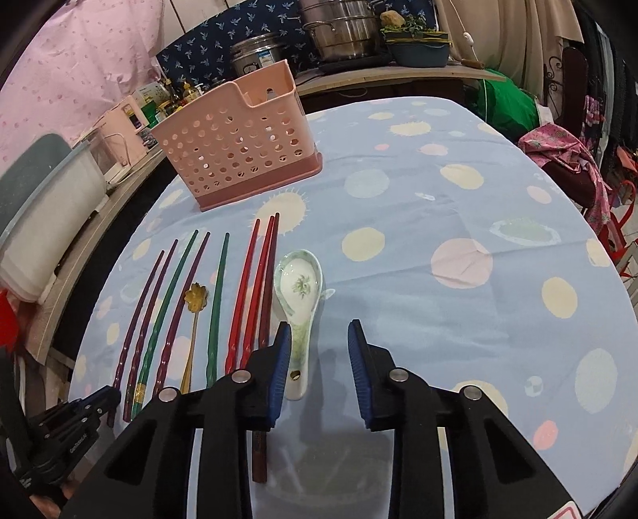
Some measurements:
Query: distance from camera to the white ceramic spoon @ (300, 296) (centimetres)? No need to be exact.
Result: 18 cm
Query: So how far away from us is the point at (370, 319) in this picture (centimetres)? No need to be exact.
Result: 16 cm
Query: From where this photo was taken, how far away is the point at (296, 304) (centimetres)? No need to be exact.
Result: 17 cm
Query: Work out how far the point at (202, 376) is from the camera's viewpoint. Give it in centimetres. No need to be exact.
Result: 16 cm
Query: Find out if the point at (188, 336) is farther than 11 cm from the camera
Reply YES or NO.
Result: YES
Query: How far away does the point at (291, 395) sit from the point where this was shot (centimetres)? No need to be exact.
Result: 14 cm
Query: Can you tell how far the point at (306, 401) is from the camera (centimetres)? No need to be exact.
Result: 14 cm
Query: Let me know the depth of the point at (384, 396). Give it in centimetres. No need to be exact.
Result: 7 cm
